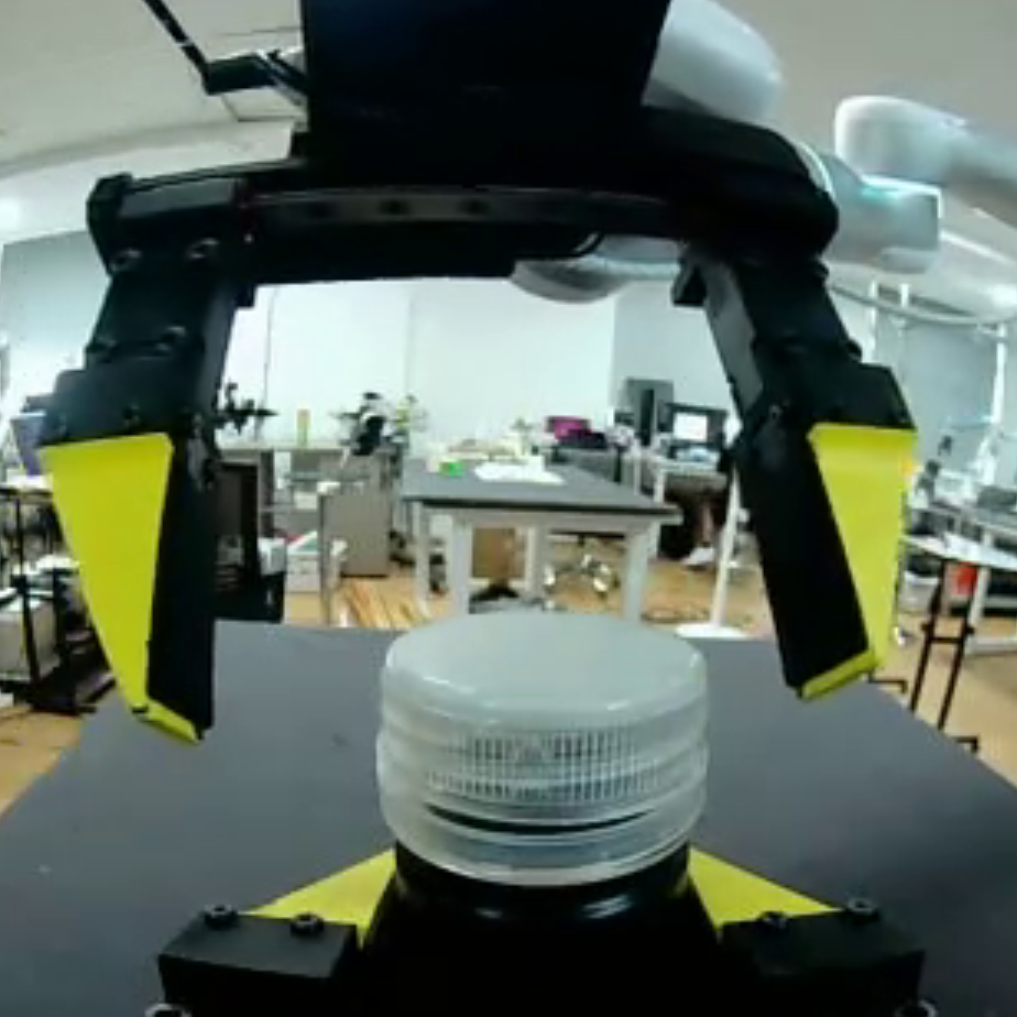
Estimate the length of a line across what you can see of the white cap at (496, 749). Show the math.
Real size ~ 3.9 cm
Opposite edges: (378, 749), (708, 749)
Size in the image = 708 - 378 = 330 px
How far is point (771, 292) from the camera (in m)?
0.116
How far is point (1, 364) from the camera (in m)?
2.531
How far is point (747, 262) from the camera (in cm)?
12.0
